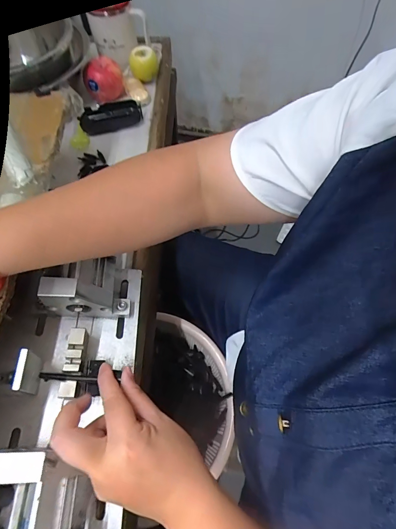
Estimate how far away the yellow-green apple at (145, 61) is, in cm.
61.1
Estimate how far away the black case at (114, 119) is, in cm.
57.1
